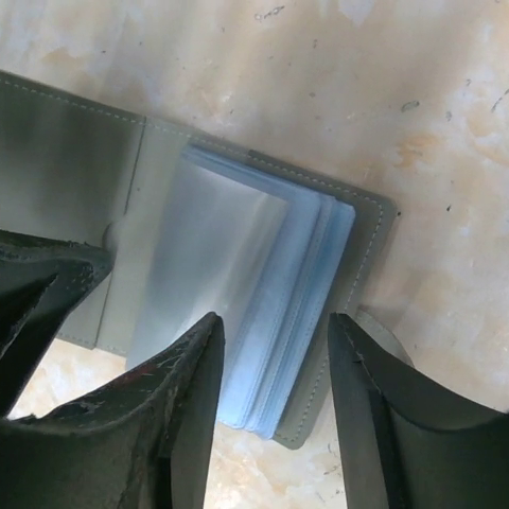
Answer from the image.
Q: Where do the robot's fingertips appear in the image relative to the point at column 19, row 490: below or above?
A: above
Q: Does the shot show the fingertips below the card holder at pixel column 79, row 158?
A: yes
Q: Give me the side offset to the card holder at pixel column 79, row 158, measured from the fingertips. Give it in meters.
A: left 0.086 m
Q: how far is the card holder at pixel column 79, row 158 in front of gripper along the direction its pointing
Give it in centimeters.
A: approximately 7.8 cm
